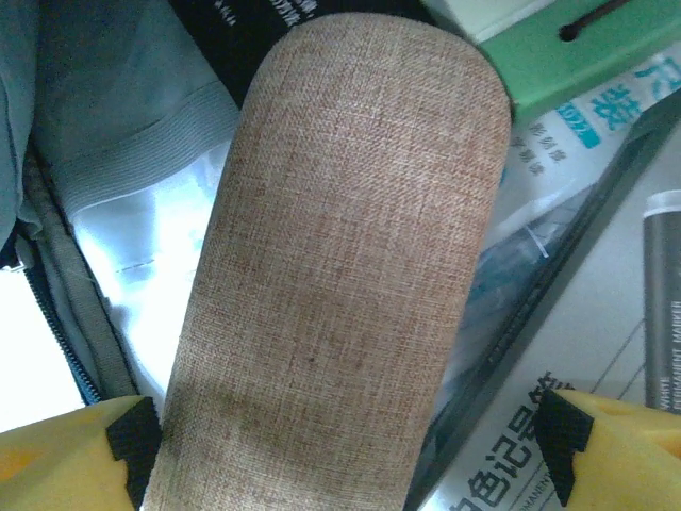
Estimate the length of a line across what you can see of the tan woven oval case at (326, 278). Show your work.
Actual size ≈ 6.0 cm
Edge pixels: (204, 244), (460, 315)
Size in the image = sqrt((460 - 204)^2 + (315 - 244)^2) = 266 px
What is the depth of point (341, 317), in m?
0.085
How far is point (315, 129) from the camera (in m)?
0.088
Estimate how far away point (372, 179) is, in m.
0.085
